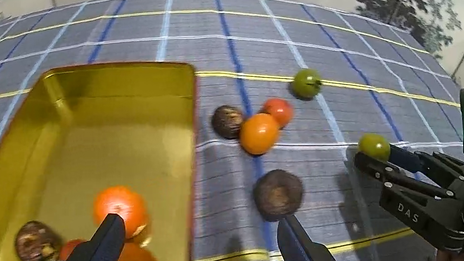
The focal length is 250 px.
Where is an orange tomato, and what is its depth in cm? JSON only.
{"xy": [259, 132], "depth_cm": 22.1}
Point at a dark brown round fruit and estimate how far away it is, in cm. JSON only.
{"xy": [37, 242], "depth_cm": 15.6}
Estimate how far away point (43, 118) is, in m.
0.250
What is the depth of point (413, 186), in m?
0.144
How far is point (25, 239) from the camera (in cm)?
15.3
